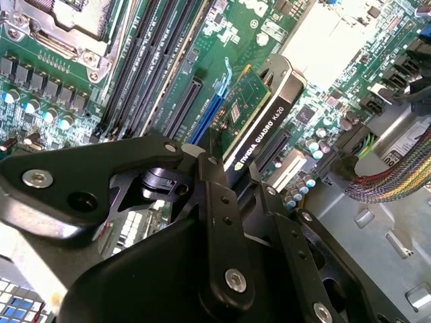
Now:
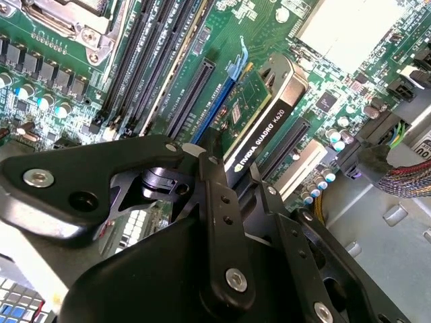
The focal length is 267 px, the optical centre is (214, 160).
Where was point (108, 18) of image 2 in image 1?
[107, 42]
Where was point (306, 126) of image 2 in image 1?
[287, 137]
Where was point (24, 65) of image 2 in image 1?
[31, 83]
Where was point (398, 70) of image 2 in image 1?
[368, 87]
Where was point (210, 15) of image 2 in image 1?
[198, 39]
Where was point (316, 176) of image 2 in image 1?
[298, 182]
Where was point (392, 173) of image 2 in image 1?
[356, 182]
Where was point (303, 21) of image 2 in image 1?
[281, 44]
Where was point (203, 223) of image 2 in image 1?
on the gripper
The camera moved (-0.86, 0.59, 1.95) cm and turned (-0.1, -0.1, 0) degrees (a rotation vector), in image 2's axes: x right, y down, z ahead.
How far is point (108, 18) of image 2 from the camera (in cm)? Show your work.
In image 1: (107, 42)
Lens distortion: small
Corrected for the turn = (107, 42) rotated by (0.1, 0.1, 0) degrees = (107, 42)
Parallax in y = 42 − 18 = 24 px
Pixels from centre = 42 − 160 = -118 px
Depth = (focal length × move down − pixels from centre × move ahead) / parallax = (267 × 0.59 − (-118) × 1.95) / 24 = (157.53 − (-230.1)) / 24 = 387.63 / 24 = 16.2 cm
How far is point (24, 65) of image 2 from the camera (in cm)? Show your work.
In image 1: (31, 83)
Lens distortion: small
Corrected for the turn = (31, 83) rotated by (0.1, 0.1, 0) degrees = (32, 83)
Parallax in y = 83 − 65 = 18 px
Pixels from centre = 83 − 160 = -77 px
Depth = (focal length × move down − pixels from centre × move ahead) / parallax = (267 × 0.59 − (-77) × 1.95) / 18 = (157.53 − (-150.15)) / 18 = 307.68 / 18 = 17.1 cm
